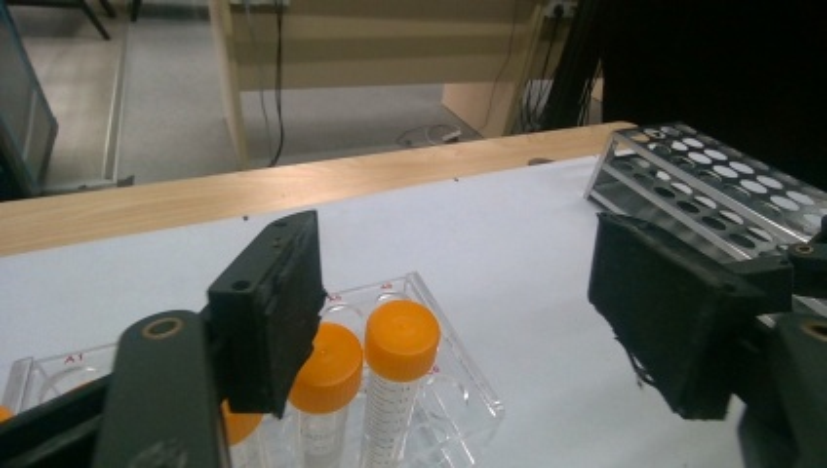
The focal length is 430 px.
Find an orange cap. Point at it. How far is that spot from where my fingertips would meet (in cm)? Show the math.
Where the fingertips would meet: at (450, 241), depth ≈ 11.2 cm
Orange cap: at (402, 326), depth ≈ 11.7 cm
Forward = object depth − fingertip depth = 11.7 − 11.2 = 0.5 cm
Right of the fingertips ≈ -1.3 cm
Down from the fingertips ≈ 2.4 cm
Straight-line distance = √(forward² + right² + down²) = √(0.5² + (-1.3)² + 2.4²) = 2.8 cm
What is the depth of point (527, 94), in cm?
184.5
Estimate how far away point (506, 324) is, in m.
0.28
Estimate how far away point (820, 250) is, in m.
0.16
